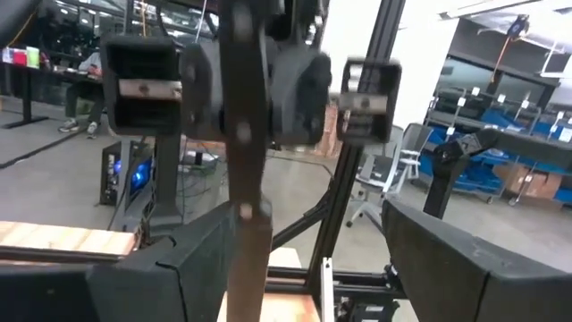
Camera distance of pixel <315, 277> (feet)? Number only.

2.2

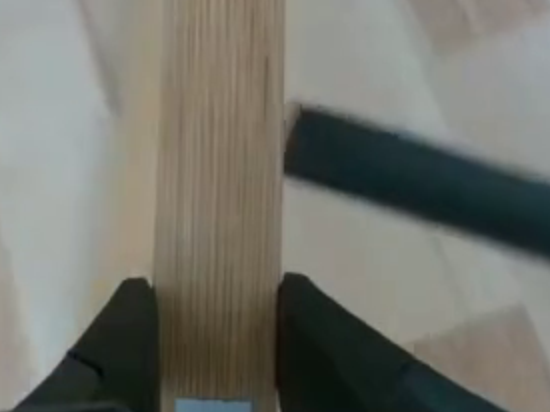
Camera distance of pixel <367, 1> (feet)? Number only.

0.7

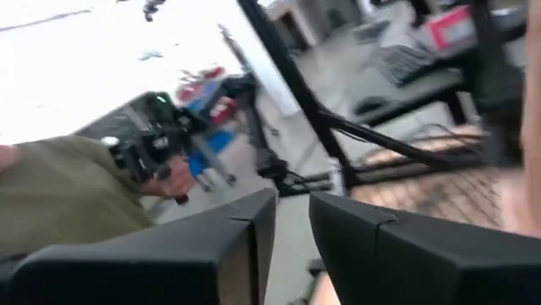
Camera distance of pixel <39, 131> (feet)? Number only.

13.0

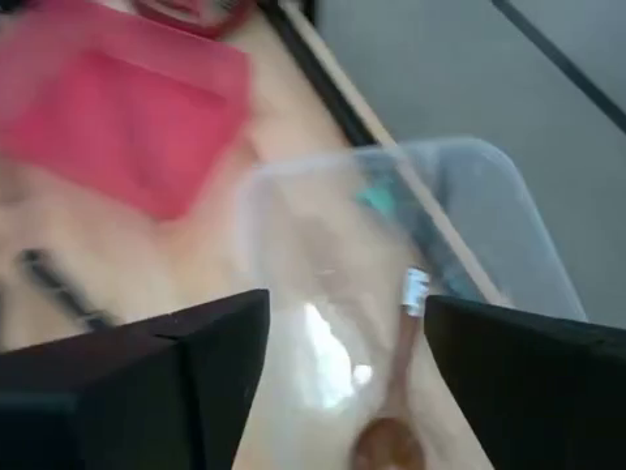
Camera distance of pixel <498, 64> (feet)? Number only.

5.8

